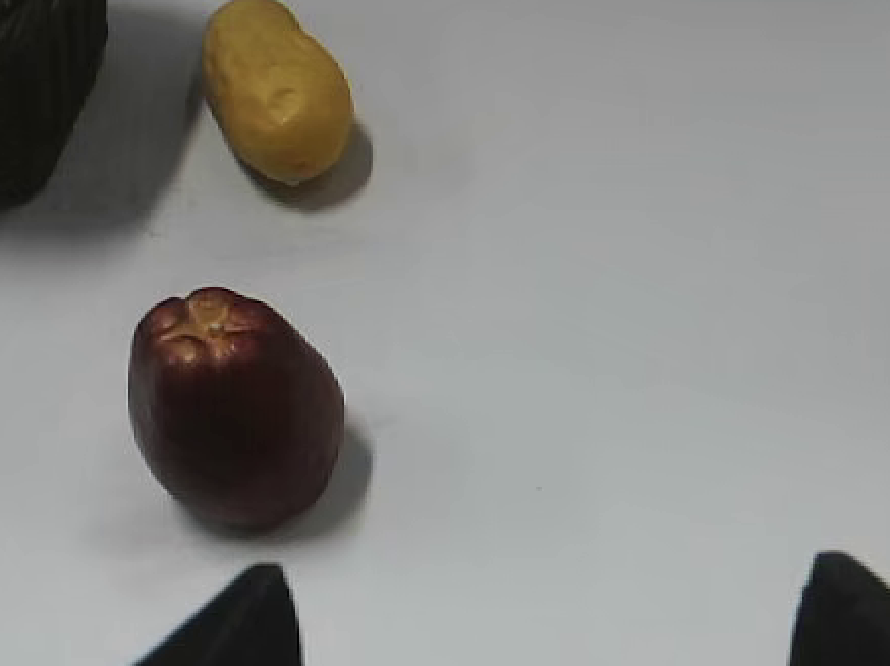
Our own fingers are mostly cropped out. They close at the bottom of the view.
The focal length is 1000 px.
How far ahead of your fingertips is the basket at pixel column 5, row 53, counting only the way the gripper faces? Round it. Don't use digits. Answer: thirty-four centimetres
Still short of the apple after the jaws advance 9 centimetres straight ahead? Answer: yes
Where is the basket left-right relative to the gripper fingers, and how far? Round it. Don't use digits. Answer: left: twenty-one centimetres
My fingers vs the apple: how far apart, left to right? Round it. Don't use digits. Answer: left: ten centimetres
